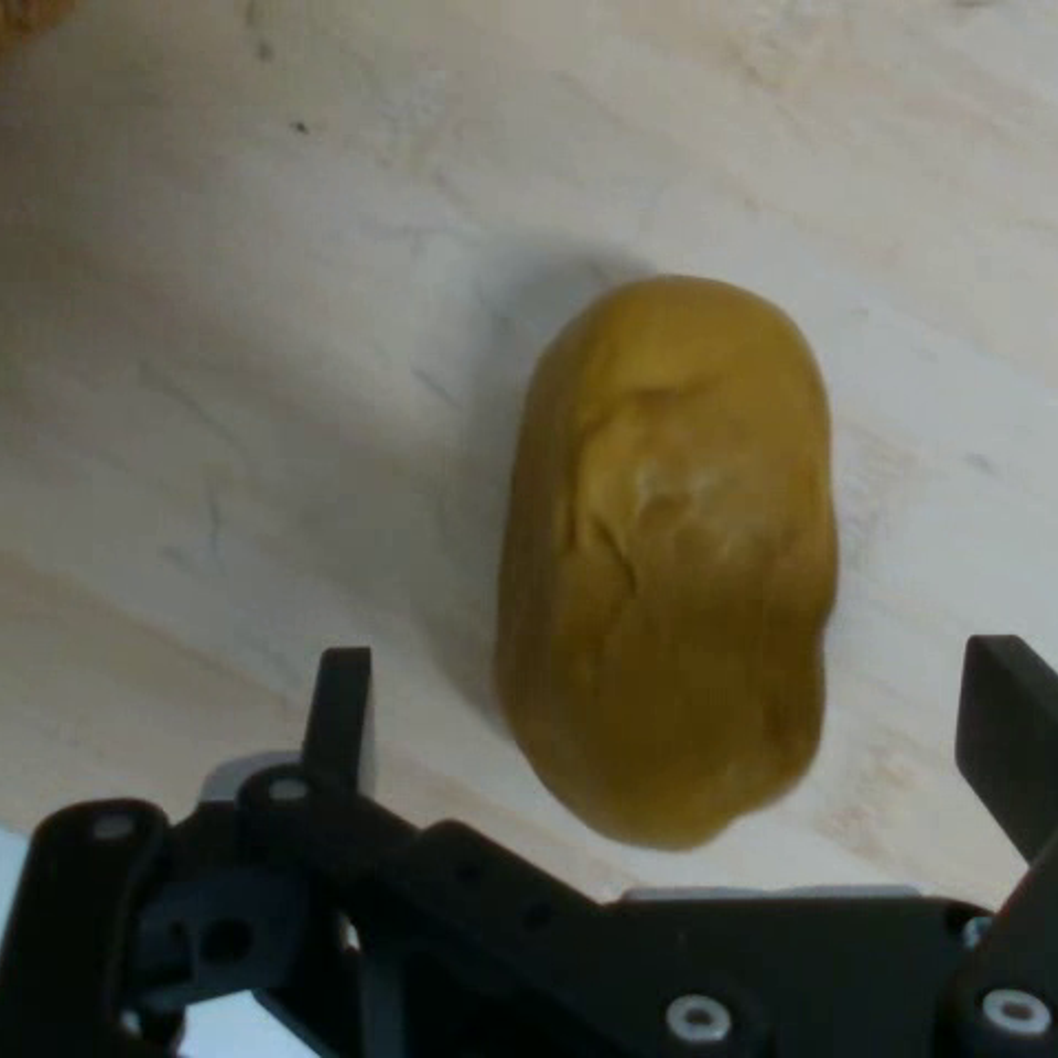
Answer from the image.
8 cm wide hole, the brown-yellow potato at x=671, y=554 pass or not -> yes
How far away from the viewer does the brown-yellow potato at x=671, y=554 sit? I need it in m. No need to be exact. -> 0.20 m
